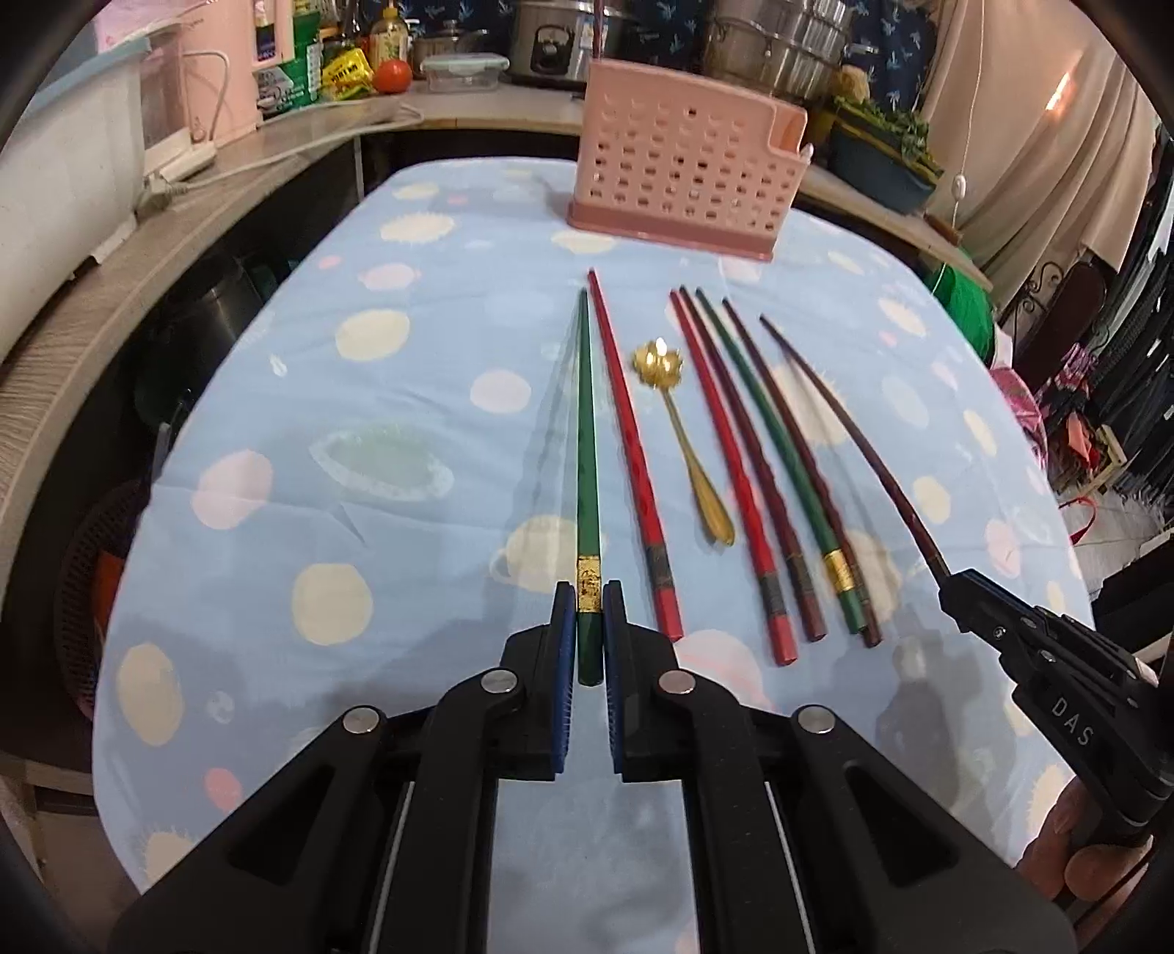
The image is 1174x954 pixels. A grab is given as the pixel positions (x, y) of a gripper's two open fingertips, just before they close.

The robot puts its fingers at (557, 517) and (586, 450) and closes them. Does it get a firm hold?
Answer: No

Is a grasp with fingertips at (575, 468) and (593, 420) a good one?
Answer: No

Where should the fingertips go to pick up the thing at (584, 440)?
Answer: [[553, 440], [616, 447]]

